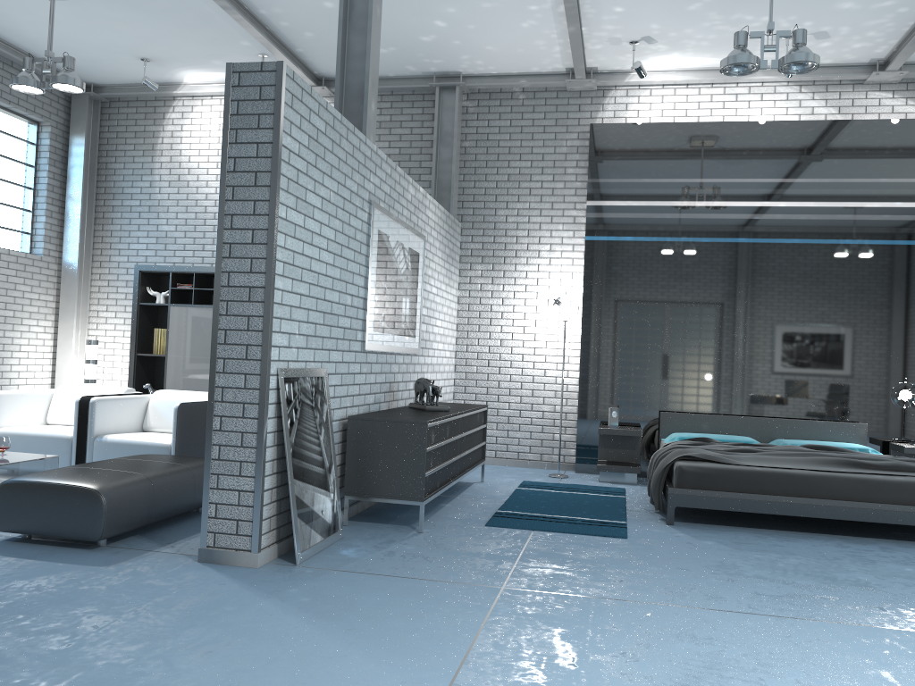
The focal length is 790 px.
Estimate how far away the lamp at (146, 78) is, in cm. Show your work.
Endpoints: (143, 57), (154, 91)
True span ≈ 36.5 cm
Span in pixels = √((154 - 143)² + (91 - 57)²) = 36 px
Distance from the camera = focal length · true span / span in pixels = 790 · 36.5 / 36 = 801.0 cm
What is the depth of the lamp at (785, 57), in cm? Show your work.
Endpoints: (791, 31), (791, 77)
True span ≈ 39.7 cm
Span in pixels = 77 - 31 = 46 px
Distance from the camera = focal length · true span / span in pixels = 790 · 39.7 / 46 = 681.8 cm
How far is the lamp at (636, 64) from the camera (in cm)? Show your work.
Endpoints: (633, 40), (640, 79)
True span ≈ 35.5 cm
Span in pixels = √((640 - 633)² + (79 - 40)²) = 40 px
Distance from the camera = focal length · true span / span in pixels = 790 · 35.5 / 40 = 701.1 cm
